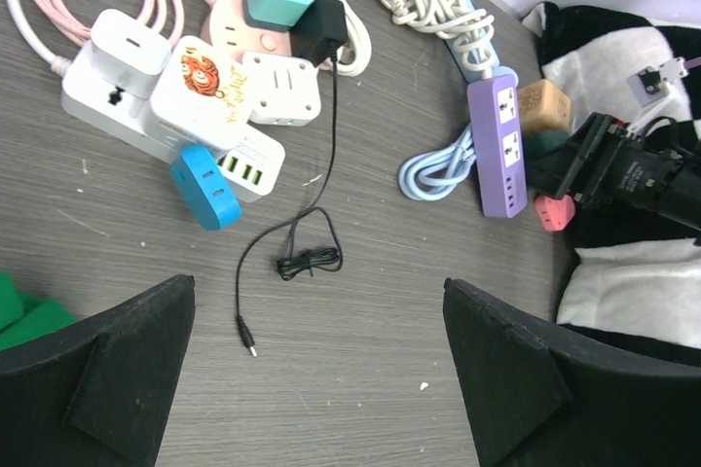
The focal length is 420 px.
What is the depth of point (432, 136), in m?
0.486
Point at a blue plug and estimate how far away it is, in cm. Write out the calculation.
Location: (203, 186)
Opposite edges: (181, 146), (224, 227)
Size in pixels = sqrt((224 - 181)^2 + (227 - 146)^2) = 92 px
Actual size: about 5.7 cm
Depth = focal length * actual size / size in pixels = 420 * 5.7 / 92 = 26.0 cm
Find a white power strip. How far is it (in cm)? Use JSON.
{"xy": [160, 102], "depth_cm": 24.4}
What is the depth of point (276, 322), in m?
0.360
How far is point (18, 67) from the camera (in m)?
0.283
